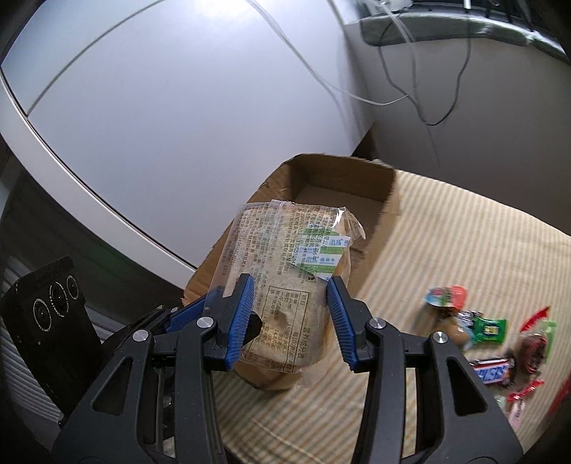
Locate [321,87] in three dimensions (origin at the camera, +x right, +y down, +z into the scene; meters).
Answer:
(0.075, -0.305, 0.413)

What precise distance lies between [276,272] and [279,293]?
0.01 meters

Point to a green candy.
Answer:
(489,328)

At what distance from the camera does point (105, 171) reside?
0.20m

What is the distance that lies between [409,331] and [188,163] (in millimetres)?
349

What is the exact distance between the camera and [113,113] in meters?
0.18

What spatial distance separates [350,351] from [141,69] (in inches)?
13.49

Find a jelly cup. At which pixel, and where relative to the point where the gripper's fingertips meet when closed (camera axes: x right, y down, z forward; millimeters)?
(446, 296), offset (157, 33, 40)

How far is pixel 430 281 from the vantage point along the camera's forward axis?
8.06 inches

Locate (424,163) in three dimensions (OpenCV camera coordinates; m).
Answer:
(0.444, -0.204, 0.594)

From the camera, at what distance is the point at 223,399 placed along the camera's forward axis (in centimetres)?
21.8

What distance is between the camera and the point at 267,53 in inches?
11.67

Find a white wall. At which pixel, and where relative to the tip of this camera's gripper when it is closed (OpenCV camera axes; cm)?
(161, 107), offset (-16.7, -19.3, 9.5)

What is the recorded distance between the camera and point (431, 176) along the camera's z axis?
60.9cm

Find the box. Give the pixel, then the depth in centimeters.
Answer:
(339, 178), 33.0 centimeters

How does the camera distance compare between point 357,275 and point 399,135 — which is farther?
point 399,135

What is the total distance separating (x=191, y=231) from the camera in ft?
1.05

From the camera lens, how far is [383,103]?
0.53 meters

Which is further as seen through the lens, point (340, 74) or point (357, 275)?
point (340, 74)

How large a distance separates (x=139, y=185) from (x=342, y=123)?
1.544 feet

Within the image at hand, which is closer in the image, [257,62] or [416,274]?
[416,274]
